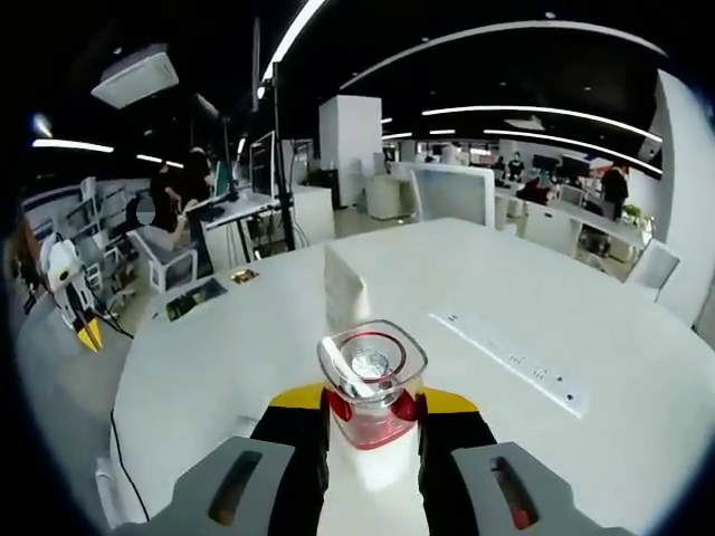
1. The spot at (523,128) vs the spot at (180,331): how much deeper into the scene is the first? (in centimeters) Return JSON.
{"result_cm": 345.8}
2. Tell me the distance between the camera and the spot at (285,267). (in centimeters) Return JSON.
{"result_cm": 56.2}
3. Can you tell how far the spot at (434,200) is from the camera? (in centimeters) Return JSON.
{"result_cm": 110.9}
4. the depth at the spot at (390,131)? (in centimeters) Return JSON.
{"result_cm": 486.2}
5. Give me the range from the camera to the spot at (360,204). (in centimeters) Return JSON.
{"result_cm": 451.6}
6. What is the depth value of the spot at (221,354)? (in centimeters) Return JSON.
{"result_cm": 29.2}
